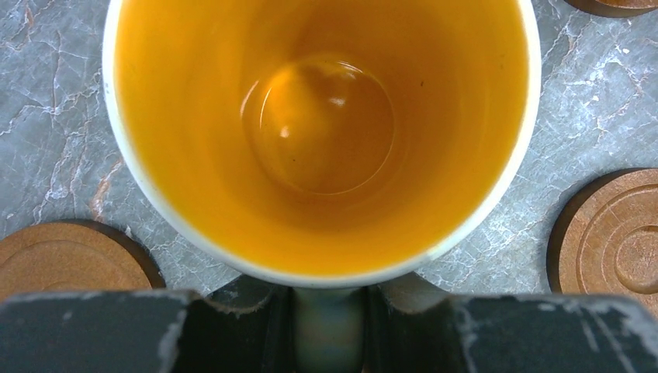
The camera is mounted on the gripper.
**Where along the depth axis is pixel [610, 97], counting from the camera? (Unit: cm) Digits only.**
19.5

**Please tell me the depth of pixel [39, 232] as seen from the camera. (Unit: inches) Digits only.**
7.3

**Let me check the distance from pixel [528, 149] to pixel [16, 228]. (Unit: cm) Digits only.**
30.6

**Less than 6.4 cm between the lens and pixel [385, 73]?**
no

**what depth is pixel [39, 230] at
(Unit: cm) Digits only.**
18.6

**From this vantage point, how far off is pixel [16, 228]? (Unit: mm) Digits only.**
197

